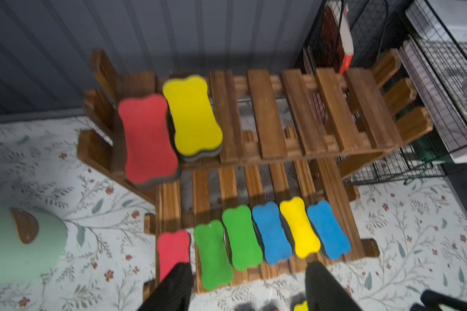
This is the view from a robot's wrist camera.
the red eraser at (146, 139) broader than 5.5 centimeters no
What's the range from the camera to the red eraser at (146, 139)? 15.1 centimeters
